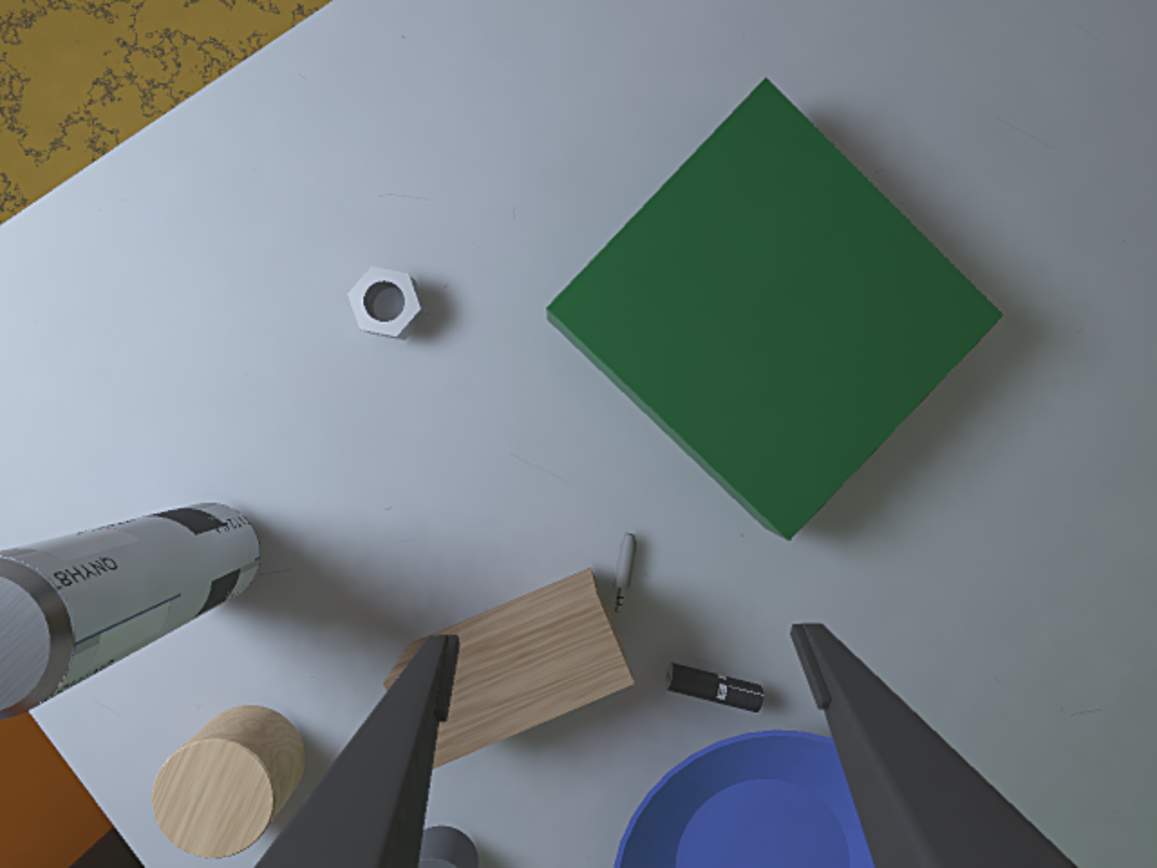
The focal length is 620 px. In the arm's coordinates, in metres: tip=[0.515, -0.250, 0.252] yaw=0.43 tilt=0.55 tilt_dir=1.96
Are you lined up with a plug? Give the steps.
Plug: at (624, 568)
Going straight down, the gripper lands at: (588, 514)
Offset right in the image ≈ 0.017 m
Offset up in the image ≈ -0.027 m
Image right, in the arm's axes = (cos(yaw), sin(yaw)) = (cos(0.43), sin(0.43)) = (0.909, 0.417)
Image up, in the arm's axes = (-sin(yaw), cos(yaw)) = (-0.417, 0.909)
Move = offset right · image right + offset up · image up = 0.017 · (0.909, 0.417) + (-0.027) · (-0.417, 0.909) = (0.027, -0.017) m
New position = tip + move = (0.515, -0.250) + (0.027, -0.017) = (0.542, -0.267) m
Distance to move = √(0.027² + (-0.017)²) = 0.032 m
Lined up (within 0.02 m)? 0.032 ≥ 0.02, so no
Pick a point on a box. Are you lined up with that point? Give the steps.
Box: at (772, 311)
Going straight down, the gripper lands at: (588, 514)
Offset right in the image ≈ 0.088 m
Offset up in the image ≈ 0.101 m
Image right, in the arm's axes = (cos(yaw), sin(yaw)) = (cos(0.43), sin(0.43)) = (0.909, 0.417)
Image up, in the arm's axes = (-sin(yaw), cos(yaw)) = (-0.417, 0.909)
Move = offset right · image right + offset up · image up = 0.088 · (0.909, 0.417) + 0.101 · (-0.417, 0.909) = (0.038, 0.129) m
New position = tip + move = (0.515, -0.250) + (0.038, 0.129) = (0.553, -0.121) m
Distance to move = √(0.038² + 0.129²) = 0.134 m
Lined up (within 0.02 m)? 0.134 ≥ 0.02, so no
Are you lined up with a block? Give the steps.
Block: at (526, 664)
Going straight down, the gripper lands at: (588, 514)
Offset right in the image ≈ -0.033 m
Offset up in the image ≈ -0.060 m
Image right, in the arm's axes = (cos(yaw), sin(yaw)) = (cos(0.43), sin(0.43)) = (0.909, 0.417)
Image up, in the arm's axes = (-sin(yaw), cos(yaw)) = (-0.417, 0.909)
Move = offset right · image right + offset up · image up = -0.033 · (0.909, 0.417) + (-0.060) · (-0.417, 0.909) = (-0.005, -0.068) m
New position = tip + move = (0.515, -0.250) + (-0.005, -0.068) = (0.510, -0.318) m
Distance to move = √((-0.005)² + (-0.068)²) = 0.068 m
Lined up (within 0.02 m)? 0.068 ≥ 0.02, so no
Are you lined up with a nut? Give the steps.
Nut: at (369, 295)
Going straight down, the gripper lands at: (588, 514)
Offset right in the image ≈ -0.110 m
Offset up in the image ≈ 0.118 m
Image right, in the arm's axes = (cos(yaw), sin(yaw)) = (cos(0.43), sin(0.43)) = (0.909, 0.417)
Image up, in the arm's axes = (-sin(yaw), cos(yaw)) = (-0.417, 0.909)
Move = offset right · image right + offset up · image up = -0.110 · (0.909, 0.417) + 0.118 · (-0.417, 0.909) = (-0.149, 0.061) m
New position = tip + move = (0.515, -0.250) + (-0.149, 0.061) = (0.366, -0.189) m
Distance to move = √((-0.149)² + 0.061²) = 0.161 m
Lined up (within 0.02 m)? 0.161 ≥ 0.02, so no
